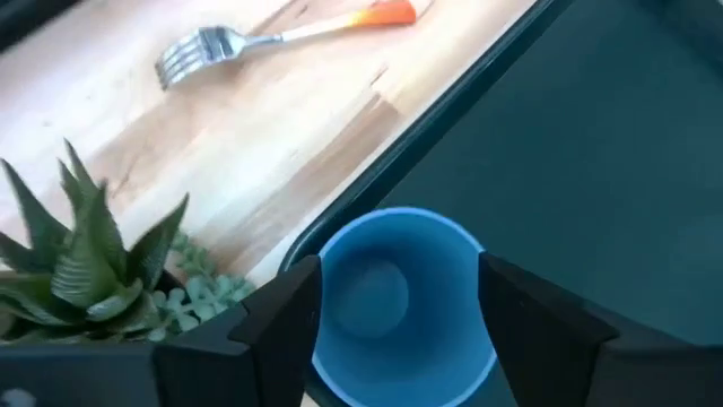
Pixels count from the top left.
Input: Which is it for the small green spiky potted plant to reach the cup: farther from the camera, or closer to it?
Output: Farther.
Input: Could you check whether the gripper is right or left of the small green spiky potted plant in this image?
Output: Right.
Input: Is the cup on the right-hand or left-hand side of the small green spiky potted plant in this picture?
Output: Right.
